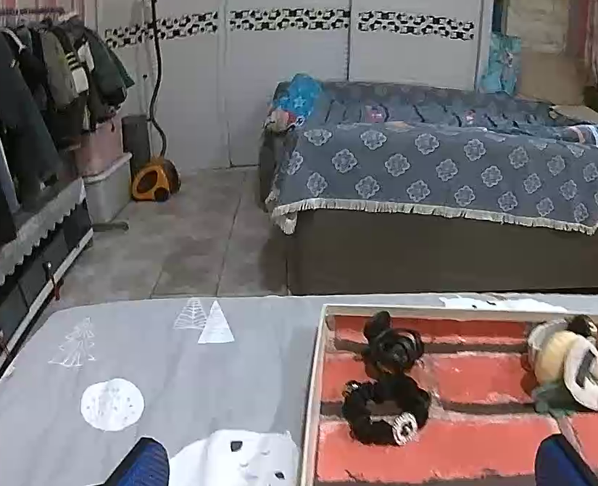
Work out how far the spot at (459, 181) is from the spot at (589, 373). 1.28m
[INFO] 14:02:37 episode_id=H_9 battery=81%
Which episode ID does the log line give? The log line gives the episode ID as H_9.
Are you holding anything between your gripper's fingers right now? No, nothing.
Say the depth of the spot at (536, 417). 0.31m
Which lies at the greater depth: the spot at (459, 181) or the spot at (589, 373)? the spot at (459, 181)
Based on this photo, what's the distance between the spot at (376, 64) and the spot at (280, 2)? 0.87m
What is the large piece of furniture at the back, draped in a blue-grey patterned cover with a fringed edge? A bed
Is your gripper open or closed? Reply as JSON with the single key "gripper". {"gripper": "open"}
